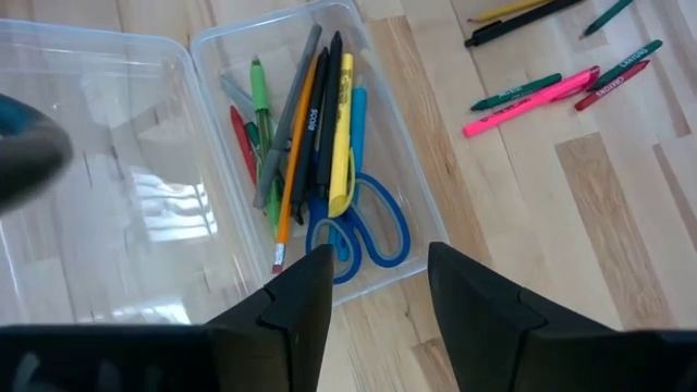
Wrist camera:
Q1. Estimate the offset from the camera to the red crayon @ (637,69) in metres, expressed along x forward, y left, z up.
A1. (0.316, -0.260, 0.118)

